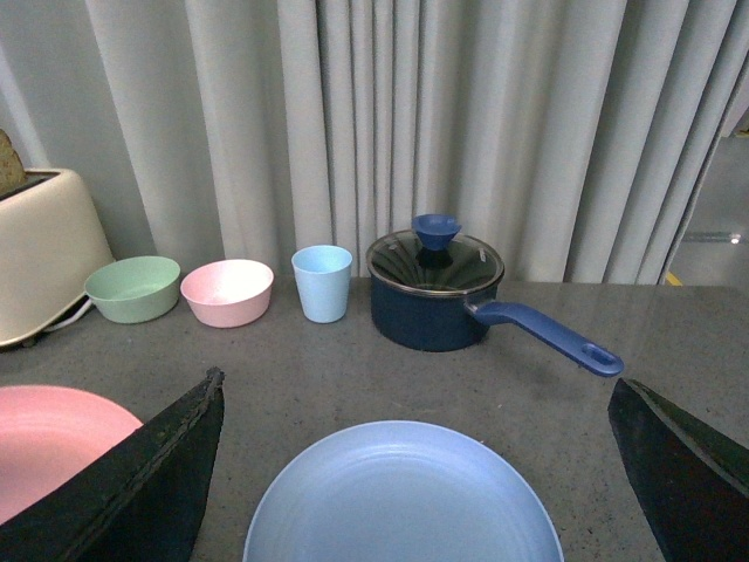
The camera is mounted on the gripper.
the move, not forward, that aims the claw at the pink plate at (55, 427) in m? Leave out the unit. Positive means right and up.
Answer:
-0.287, -0.238
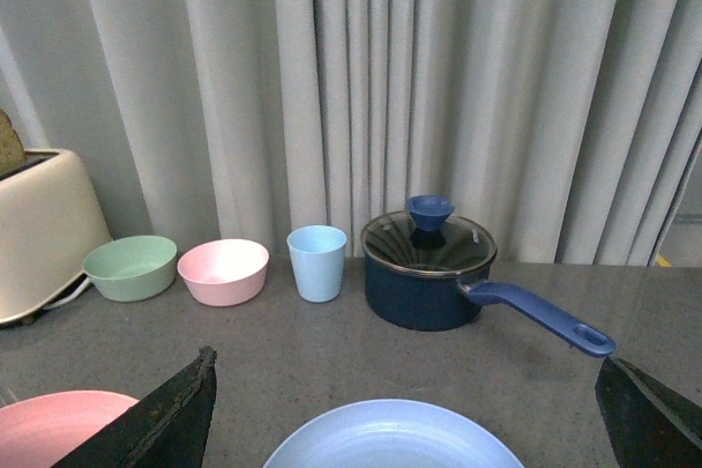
the move, not forward, that aims the claw at the pink plate at (39, 429) in m? Leave out the unit. Use signs: + is right and up.
Answer:
-0.288, -0.247
